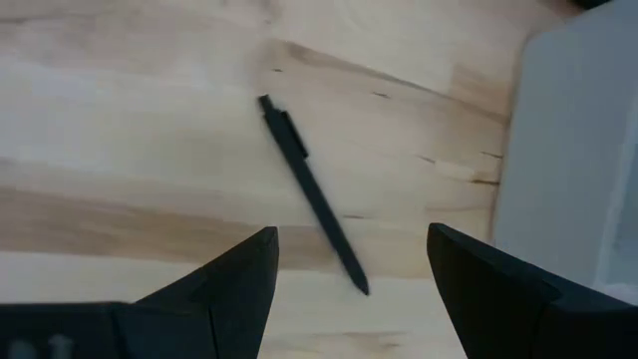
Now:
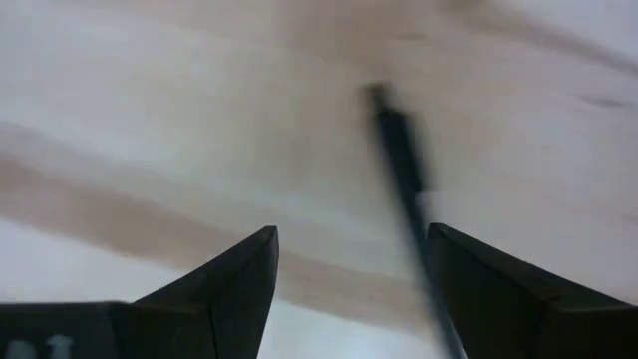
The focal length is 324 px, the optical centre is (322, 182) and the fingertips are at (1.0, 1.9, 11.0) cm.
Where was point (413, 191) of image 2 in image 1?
[302, 158]
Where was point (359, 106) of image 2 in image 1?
[255, 110]
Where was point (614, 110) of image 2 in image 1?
[389, 99]
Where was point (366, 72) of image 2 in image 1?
[253, 91]
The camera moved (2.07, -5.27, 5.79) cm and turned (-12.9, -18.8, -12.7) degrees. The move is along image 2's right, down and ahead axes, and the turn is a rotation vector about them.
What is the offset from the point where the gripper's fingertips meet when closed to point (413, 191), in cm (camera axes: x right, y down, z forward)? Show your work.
Same point in image 1: (302, 158)
Lens distortion: small
With the camera's turn undone = (302, 158) rotated by (12.9, 18.8, 12.7) degrees = (427, 88)
Shift in y = 88 - 191 = -103 px
Pixels from centre = 88 - 182 = -94 px
Depth = (focal length × move down - pixels from centre × move ahead) / shift = (324 × (-5.27) - (-94) × 5.79) / (-103) = (-1707.48 - (-544.26)) / (-103) = -1163.22 / (-103) = 11.3 cm
Right of the camera = (x - centre x) × depth / focal length = (413 - 322) × 11.3 / 324 = 3.2 cm
Down from the camera = (y - centre y) × depth / focal length = (191 - 182) × 11.3 / 324 = 0.3 cm
From the fingertips = (right, down, depth) - fingertips = (3.2, 0.3, 11.3) - (1.0, 1.9, 11.0) = (2.2, -1.6, 0.3) cm
Between the fingers? maybe
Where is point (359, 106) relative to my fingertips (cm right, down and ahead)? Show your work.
Same point in image 1: (255, 110)
Lens distortion: small
With the camera's turn undone = (255, 110) rotated by (12.9, 18.8, 12.7) degrees = (388, 26)
Shift in y = 26 - 106 = -80 px
Pixels from centre = 26 - 182 = -156 px
Depth = (focal length × move down - pixels from centre × move ahead) / shift = (324 × (-5.27) - (-156) × 5.79) / (-80) = (-1707.48 - (-903.24)) / (-80) = -804.24 / (-80) = 10.1 cm
Right of the camera = (x - centre x) × depth / focal length = (359 - 322) × 10.1 / 324 = 1.2 cm
Down from the camera = (y - centre y) × depth / focal length = (106 - 182) × 10.1 / 324 = -2.4 cm
From the fingertips = (right, down, depth) - fingertips = (1.2, -2.4, 10.1) - (1.0, 1.9, 11.0) = (0.2, -4.3, -0.9) cm
Between the fingers? no
